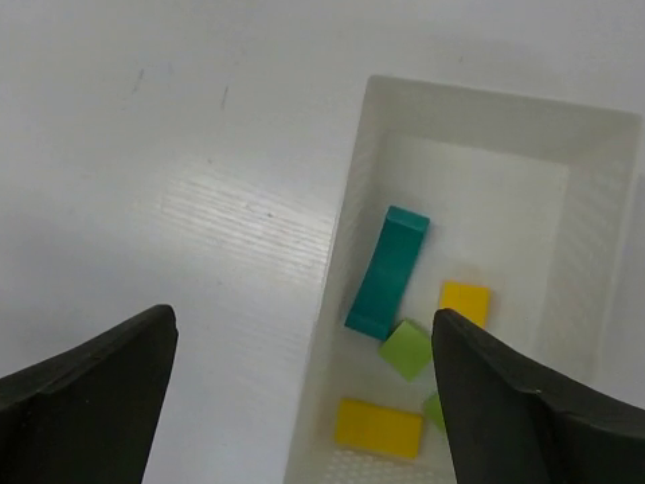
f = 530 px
Is the smaller yellow block at (466,299) positioned on the right of my jaws? yes
Is the lime-green block at (407,348) placed to the right of the hand? yes
